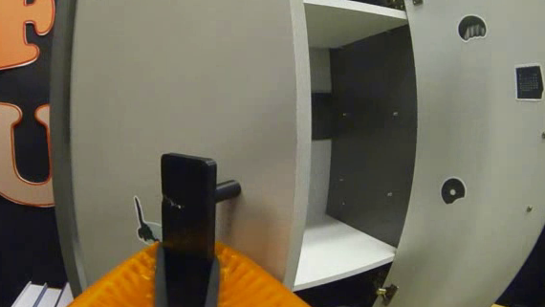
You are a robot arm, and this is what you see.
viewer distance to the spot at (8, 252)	24.2 in
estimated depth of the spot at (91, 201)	10.0 in
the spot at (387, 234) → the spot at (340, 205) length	7.3 in
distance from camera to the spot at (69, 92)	10.2 in
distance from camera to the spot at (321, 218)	30.2 in
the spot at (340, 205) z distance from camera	29.1 in
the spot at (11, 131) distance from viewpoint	21.6 in
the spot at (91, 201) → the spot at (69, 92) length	5.2 in
